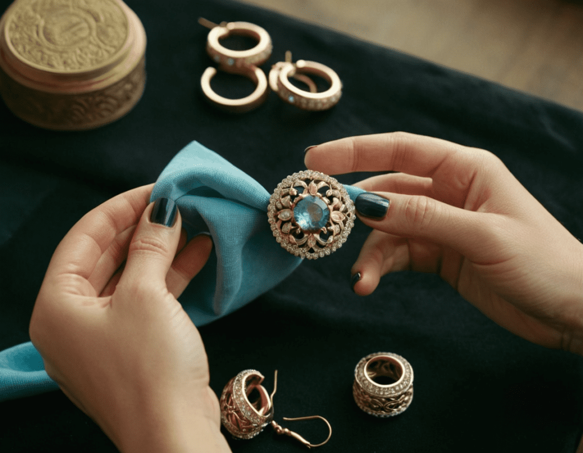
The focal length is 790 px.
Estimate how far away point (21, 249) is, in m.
0.454
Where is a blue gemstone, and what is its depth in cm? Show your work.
Pixel: (311, 214)
Edge pixels: (293, 210), (329, 217)
Span in pixels = √((329 - 293)² + (217 - 210)²) = 37 px
Real span ≈ 1.8 cm
Depth = focal length · real span / span in pixels = 790 · 1.8 / 37 = 38.4 cm
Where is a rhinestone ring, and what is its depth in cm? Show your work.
Pixel: (310, 214)
Edge pixels: (290, 176), (331, 252)
Span in pixels = √((331 - 290)² + (252 - 176)²) = 86 px
Real span ≈ 4.2 cm
Depth = focal length · real span / span in pixels = 790 · 4.2 / 86 = 38.6 cm
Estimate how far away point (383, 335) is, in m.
0.441
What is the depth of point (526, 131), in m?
0.516
